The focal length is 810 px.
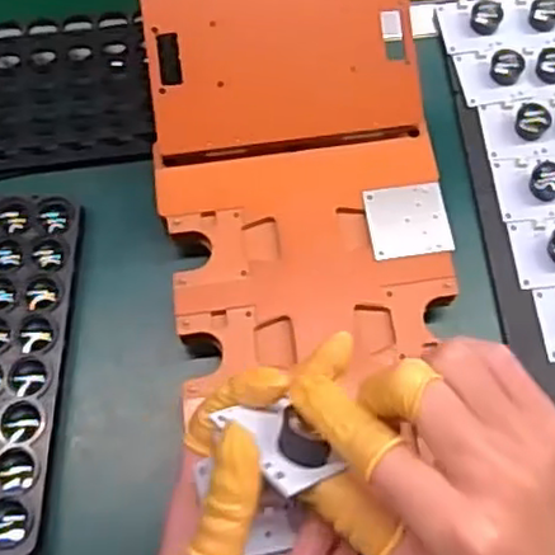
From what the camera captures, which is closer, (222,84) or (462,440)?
(462,440)

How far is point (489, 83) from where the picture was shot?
535 mm

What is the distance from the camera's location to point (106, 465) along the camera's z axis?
47.1cm

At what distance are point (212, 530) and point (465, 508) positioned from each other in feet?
0.301

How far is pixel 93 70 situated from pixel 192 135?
0.369 ft

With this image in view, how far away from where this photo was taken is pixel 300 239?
0.475 metres

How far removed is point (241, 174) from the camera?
1.594 feet

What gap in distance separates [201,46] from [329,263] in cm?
14.8

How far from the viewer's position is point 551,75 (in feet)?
1.743

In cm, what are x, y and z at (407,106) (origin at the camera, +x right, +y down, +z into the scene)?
(7.9, -10.5, 48.1)

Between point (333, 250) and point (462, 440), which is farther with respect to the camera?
point (333, 250)

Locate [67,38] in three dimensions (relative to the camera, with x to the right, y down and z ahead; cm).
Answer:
(-14.3, -16.3, 54.0)

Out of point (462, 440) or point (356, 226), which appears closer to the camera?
point (462, 440)

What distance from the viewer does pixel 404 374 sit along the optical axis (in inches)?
11.46

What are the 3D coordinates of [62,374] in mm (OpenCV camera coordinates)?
(-117, 50, 468)

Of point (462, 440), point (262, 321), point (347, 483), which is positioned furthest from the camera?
point (262, 321)

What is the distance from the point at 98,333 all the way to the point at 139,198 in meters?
0.088

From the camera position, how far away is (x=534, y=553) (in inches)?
11.01

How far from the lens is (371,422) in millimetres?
303

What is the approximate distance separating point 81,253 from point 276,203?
125 millimetres

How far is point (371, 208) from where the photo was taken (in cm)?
48.0

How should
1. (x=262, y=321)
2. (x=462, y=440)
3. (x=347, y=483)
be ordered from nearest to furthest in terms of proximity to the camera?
(x=462, y=440), (x=347, y=483), (x=262, y=321)

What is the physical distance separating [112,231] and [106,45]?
133 millimetres
